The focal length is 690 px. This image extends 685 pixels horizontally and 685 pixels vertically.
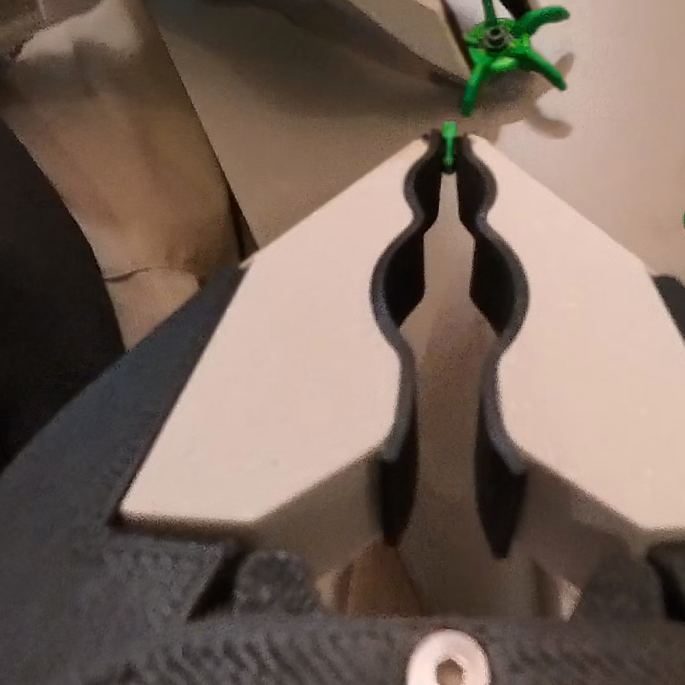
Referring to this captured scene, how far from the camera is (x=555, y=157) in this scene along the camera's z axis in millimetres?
178

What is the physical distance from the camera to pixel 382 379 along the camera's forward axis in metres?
0.081

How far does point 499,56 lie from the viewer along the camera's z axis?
179mm

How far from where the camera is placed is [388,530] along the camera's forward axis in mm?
81

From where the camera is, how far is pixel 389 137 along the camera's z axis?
7.74 inches

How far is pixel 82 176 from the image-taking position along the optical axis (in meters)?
0.275
